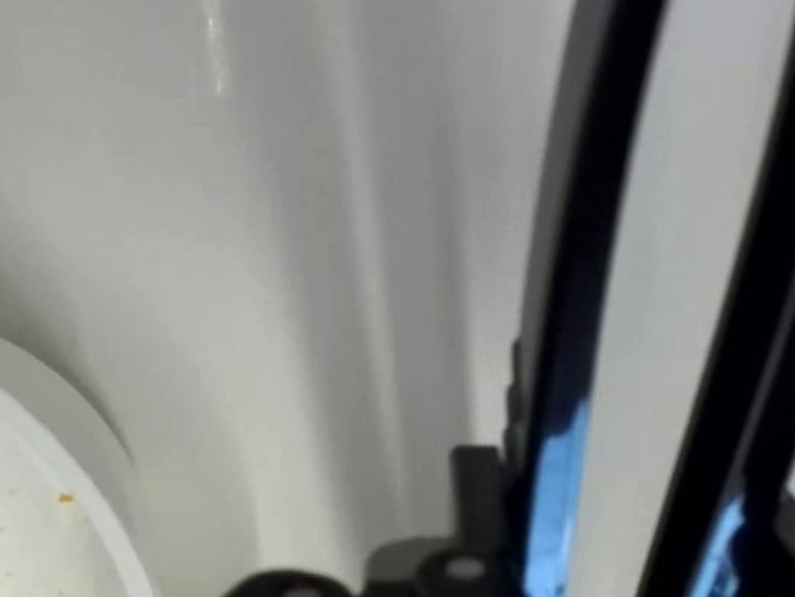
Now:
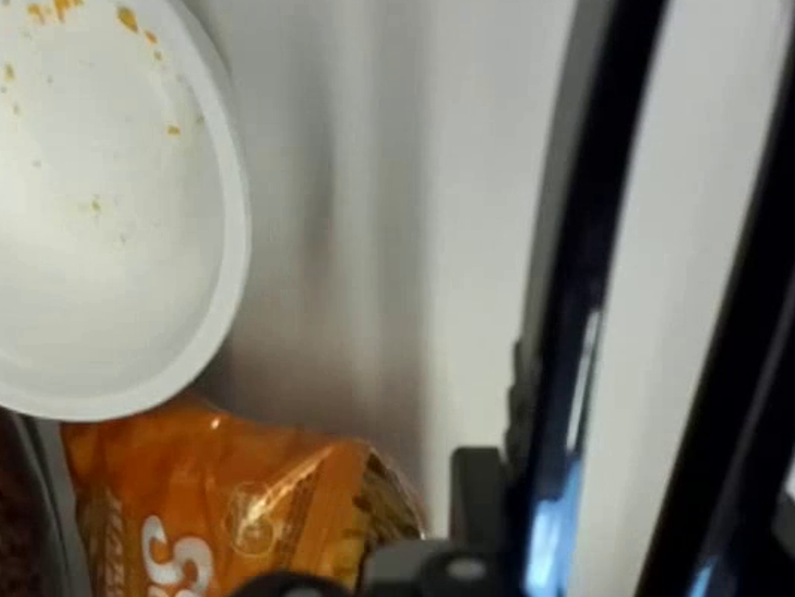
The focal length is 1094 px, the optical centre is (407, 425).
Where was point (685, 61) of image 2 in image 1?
[643, 390]
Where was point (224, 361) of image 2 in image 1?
out of view
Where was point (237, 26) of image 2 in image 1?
[126, 386]
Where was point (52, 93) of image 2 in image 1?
out of view
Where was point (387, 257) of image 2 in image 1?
out of view
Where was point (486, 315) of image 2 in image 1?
out of view
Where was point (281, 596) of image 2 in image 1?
on the gripper
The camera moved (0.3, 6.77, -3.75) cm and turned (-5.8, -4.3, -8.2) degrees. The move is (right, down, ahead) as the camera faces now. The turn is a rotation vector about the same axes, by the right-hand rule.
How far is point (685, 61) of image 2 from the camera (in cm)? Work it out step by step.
Match in image 1: (643, 390)
Lens distortion: small
Corrected for the turn = (643, 390) rotated by (5.8, 4.3, 8.2) degrees = (743, 318)
Shift in y = 318 − 61 = 257 px
Pixels from centre = 318 − 425 = -107 px
Depth = (focal length × move down − pixels from centre × move ahead) ÷ shift = (1094 × 6.77 − (-107) × (-3.75)) ÷ 257 = (7406.38 − 401.25) ÷ 257 = 7005.13 ÷ 257 = 27.3 cm
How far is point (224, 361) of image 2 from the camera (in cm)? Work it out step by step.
Match in image 1: out of view, so can't triangulate
Depth by eye ≈ 37.1 cm
